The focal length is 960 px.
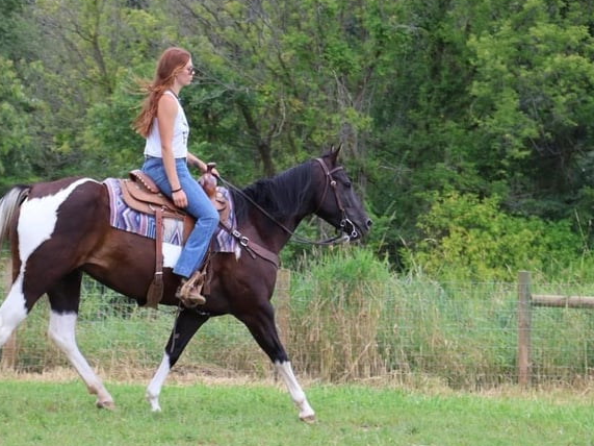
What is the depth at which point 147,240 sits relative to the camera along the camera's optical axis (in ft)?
24.1

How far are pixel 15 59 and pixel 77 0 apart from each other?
2714 millimetres

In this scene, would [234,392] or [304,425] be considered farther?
[234,392]

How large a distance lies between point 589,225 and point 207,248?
17408 mm

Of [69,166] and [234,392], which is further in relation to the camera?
[69,166]

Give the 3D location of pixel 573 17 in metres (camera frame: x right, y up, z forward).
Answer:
(6.48, 4.81, 22.71)

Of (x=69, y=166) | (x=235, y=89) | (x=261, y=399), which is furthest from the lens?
(x=69, y=166)

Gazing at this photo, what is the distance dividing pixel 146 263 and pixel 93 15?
71.1 feet

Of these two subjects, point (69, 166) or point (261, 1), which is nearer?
point (261, 1)

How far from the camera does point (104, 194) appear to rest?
733cm

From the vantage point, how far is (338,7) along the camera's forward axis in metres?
22.7

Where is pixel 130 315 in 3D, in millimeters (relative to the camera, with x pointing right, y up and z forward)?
(-2079, -1150, 11862)

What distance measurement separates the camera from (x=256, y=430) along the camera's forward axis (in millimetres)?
7055

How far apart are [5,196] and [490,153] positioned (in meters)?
18.2

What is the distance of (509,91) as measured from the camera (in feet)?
74.3

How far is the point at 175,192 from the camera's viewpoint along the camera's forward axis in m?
7.27

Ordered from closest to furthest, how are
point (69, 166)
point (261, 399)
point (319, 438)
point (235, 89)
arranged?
point (319, 438)
point (261, 399)
point (235, 89)
point (69, 166)

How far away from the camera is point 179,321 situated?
782 centimetres

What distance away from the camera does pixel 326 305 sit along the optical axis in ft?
36.4

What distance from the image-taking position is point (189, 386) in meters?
9.93

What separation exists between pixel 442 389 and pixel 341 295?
160 centimetres

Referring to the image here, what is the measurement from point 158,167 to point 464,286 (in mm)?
5538

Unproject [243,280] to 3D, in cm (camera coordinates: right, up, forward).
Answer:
(-42, -46, 762)
